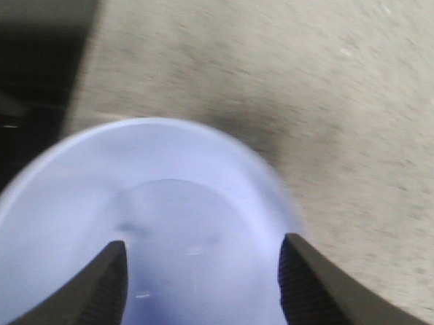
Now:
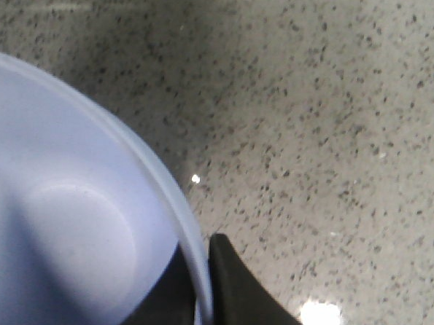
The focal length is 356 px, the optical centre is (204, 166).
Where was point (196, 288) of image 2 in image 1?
on the gripper
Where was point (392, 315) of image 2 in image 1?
out of view
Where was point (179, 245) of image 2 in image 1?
on the gripper
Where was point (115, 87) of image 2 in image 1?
hidden
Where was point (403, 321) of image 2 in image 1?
out of view
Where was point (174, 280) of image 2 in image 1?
on the gripper
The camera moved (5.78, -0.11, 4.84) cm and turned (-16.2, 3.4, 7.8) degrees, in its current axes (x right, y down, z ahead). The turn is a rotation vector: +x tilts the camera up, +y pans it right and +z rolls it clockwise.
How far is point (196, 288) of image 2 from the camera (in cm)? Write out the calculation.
Match in image 1: it moves with the camera, so can't triangulate
Estimated depth ≈ 8.6 cm
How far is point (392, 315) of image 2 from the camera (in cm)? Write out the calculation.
Match in image 1: out of view, so can't triangulate
Estimated depth ≈ 17.0 cm
